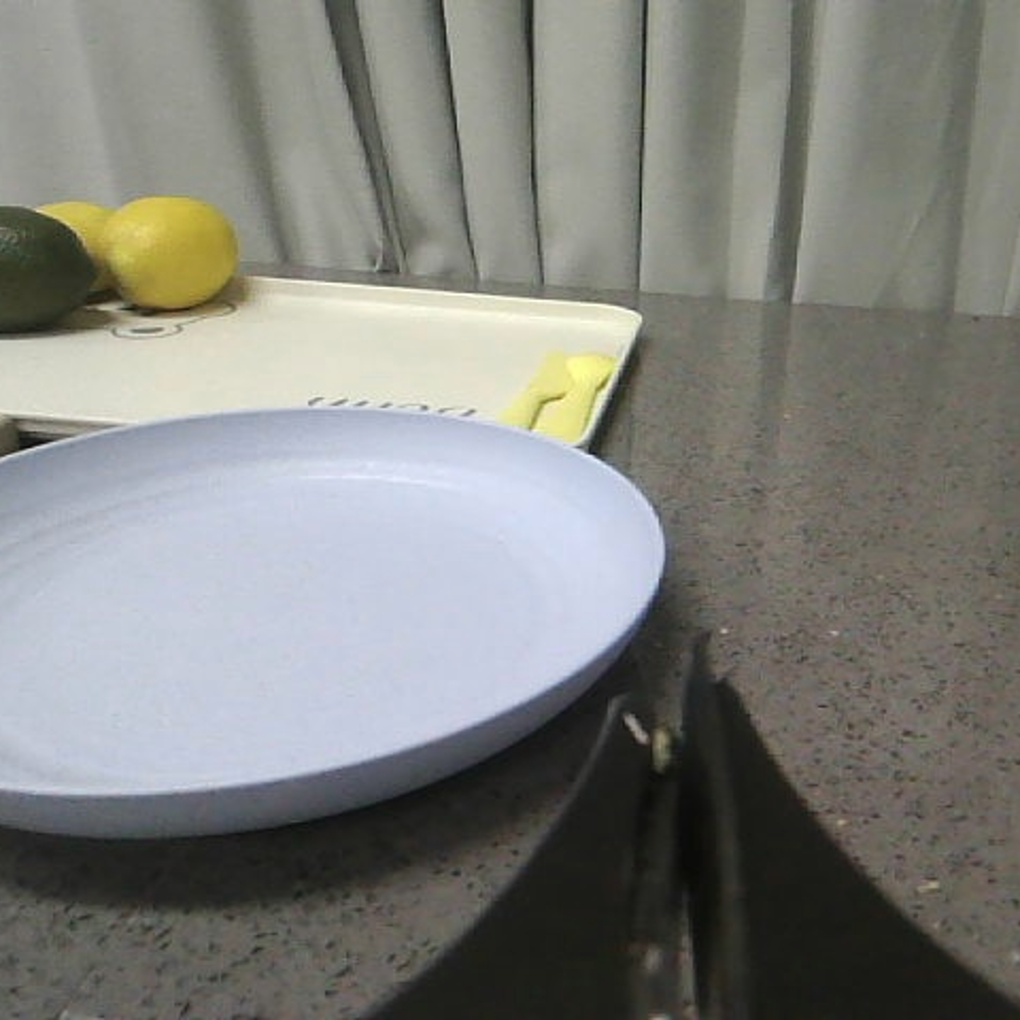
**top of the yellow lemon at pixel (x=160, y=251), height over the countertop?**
~0.065 m

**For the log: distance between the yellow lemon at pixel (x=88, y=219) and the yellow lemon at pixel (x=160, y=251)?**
~0.058 m

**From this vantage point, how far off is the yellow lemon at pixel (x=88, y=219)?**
~0.611 m

